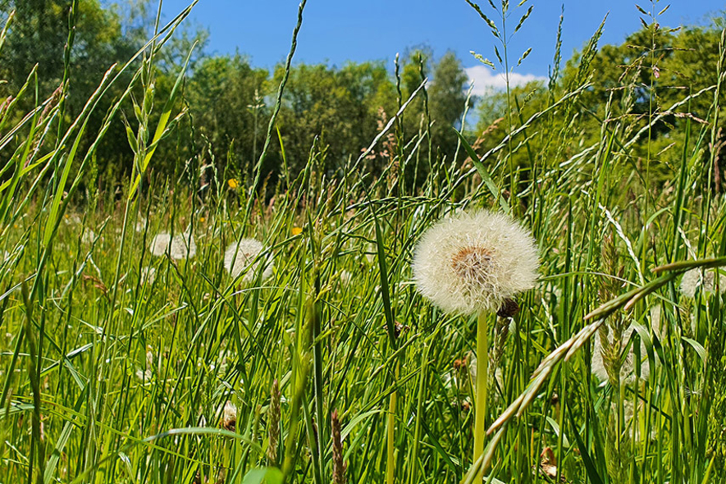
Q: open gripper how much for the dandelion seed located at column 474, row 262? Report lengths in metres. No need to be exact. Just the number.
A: 0.04
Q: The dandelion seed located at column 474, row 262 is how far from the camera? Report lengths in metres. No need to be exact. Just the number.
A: 0.29
